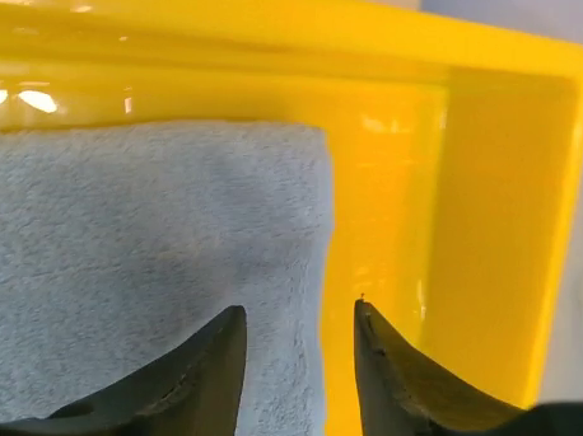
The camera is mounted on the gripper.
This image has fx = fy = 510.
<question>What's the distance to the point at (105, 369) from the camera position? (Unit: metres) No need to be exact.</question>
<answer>Looks like 0.15 metres.</answer>
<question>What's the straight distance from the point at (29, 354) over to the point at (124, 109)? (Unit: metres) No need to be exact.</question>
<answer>It comes to 0.07 metres.</answer>
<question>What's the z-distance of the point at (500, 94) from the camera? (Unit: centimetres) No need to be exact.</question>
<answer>Around 20 centimetres.</answer>
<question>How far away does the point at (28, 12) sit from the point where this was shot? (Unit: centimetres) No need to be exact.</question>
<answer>Roughly 9 centimetres.</answer>
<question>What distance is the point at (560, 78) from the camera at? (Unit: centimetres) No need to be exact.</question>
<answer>I'd estimate 18 centimetres.</answer>
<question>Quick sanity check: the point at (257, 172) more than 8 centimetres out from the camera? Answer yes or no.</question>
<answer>yes</answer>
